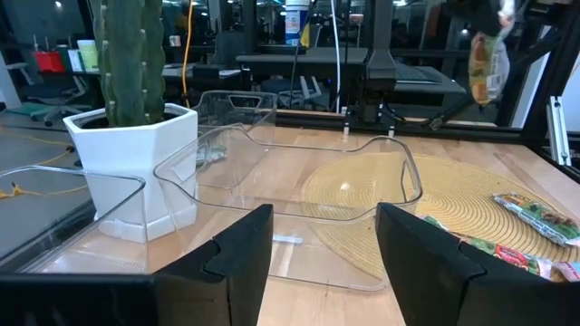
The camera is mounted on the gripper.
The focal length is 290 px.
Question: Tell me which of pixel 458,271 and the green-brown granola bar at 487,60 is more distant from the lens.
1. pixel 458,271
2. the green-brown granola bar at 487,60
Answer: 2

